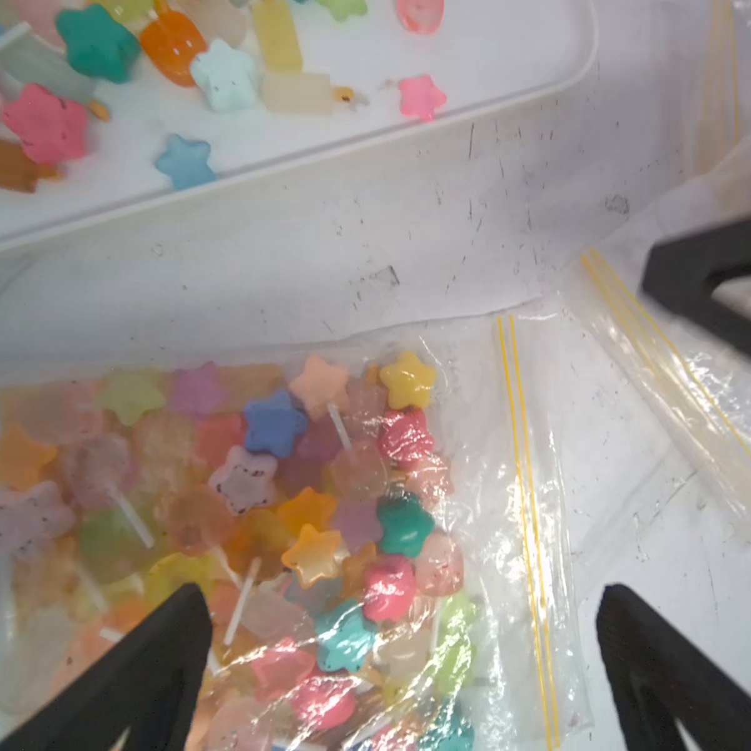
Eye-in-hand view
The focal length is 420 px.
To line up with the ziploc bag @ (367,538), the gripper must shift left.
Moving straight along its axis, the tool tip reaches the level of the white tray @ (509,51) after eighteen centimetres.
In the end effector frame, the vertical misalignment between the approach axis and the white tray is thirteen centimetres up.
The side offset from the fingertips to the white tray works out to five centimetres to the right.
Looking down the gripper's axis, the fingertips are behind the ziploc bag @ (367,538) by six centimetres.
